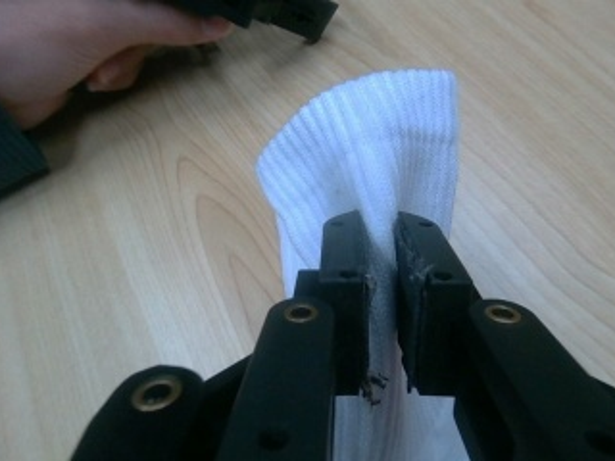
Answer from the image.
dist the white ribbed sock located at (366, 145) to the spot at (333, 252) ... 0.030 m
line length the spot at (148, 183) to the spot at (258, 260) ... 0.078 m
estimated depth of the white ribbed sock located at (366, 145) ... 0.099 m
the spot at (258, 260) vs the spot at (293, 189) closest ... the spot at (293, 189)
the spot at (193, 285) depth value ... 0.193 m
